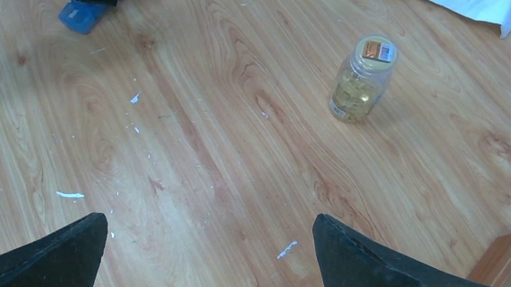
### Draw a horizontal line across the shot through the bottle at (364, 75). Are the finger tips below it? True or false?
True

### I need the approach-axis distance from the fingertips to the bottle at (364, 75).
About 20.3 cm

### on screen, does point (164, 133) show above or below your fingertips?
Above

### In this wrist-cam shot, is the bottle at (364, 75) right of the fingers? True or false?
True

